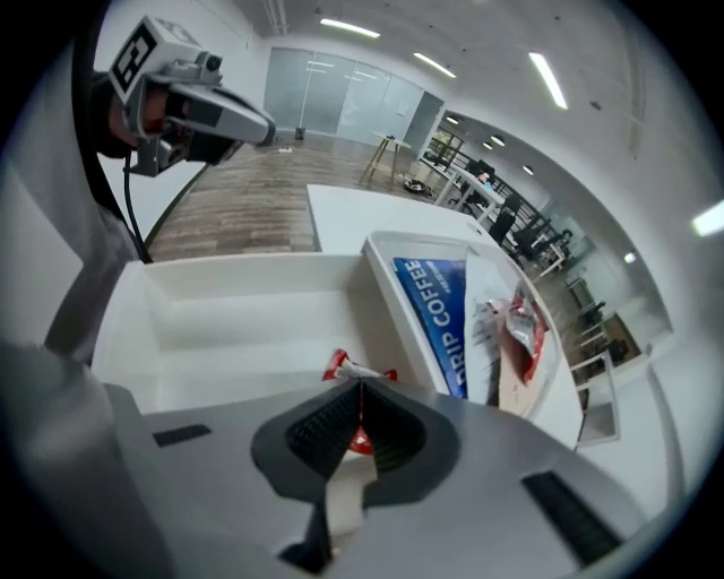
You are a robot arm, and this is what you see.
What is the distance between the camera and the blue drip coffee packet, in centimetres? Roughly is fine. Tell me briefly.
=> The depth of the blue drip coffee packet is 10 centimeters.
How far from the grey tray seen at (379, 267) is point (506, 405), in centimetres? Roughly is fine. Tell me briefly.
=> The Euclidean distance from point (506, 405) to the grey tray seen at (379, 267) measures 13 centimeters.
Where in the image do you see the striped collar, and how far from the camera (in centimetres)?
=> This photo doesn't show any striped collar.
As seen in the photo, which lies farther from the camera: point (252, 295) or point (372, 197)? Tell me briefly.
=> Between point (372, 197) and point (252, 295), the one that lies farther from the camera is point (372, 197).
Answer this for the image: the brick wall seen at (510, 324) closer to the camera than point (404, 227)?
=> I don't see a brick wall.
